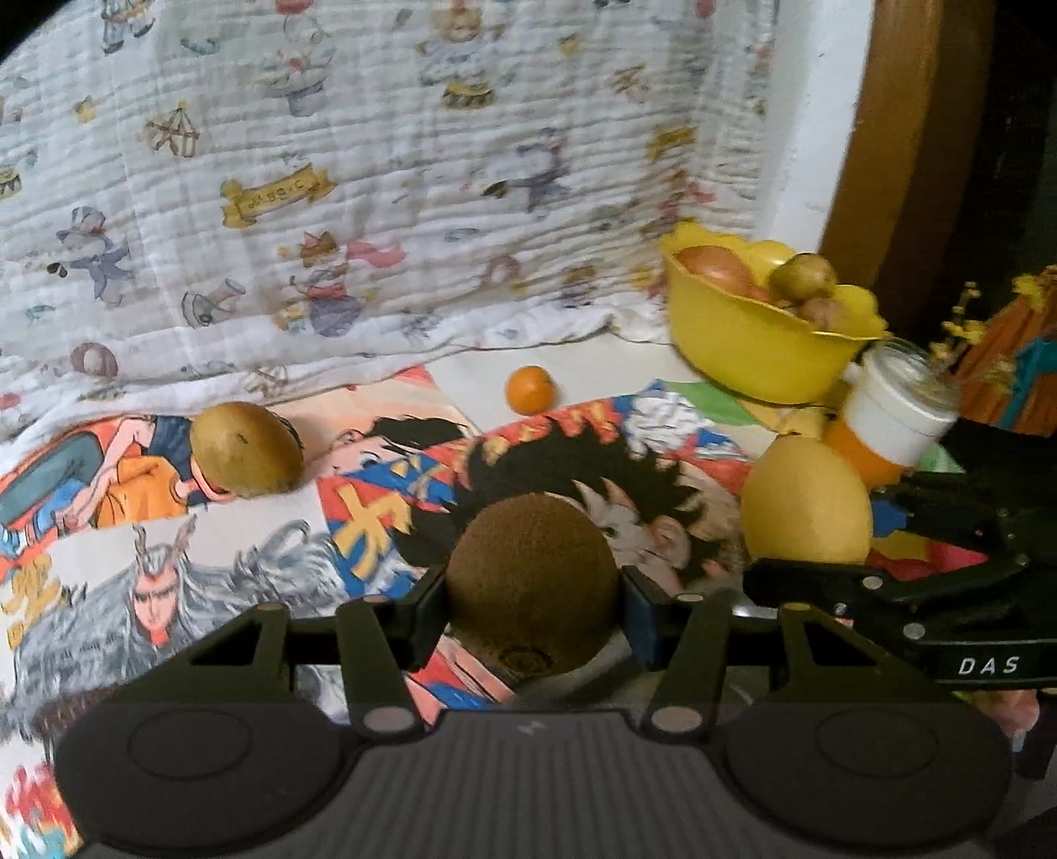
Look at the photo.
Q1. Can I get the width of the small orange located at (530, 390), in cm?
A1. About 3.6 cm.

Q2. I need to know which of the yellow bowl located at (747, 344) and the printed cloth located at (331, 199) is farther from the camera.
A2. The yellow bowl.

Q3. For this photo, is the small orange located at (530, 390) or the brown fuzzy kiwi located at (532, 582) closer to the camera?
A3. The brown fuzzy kiwi.

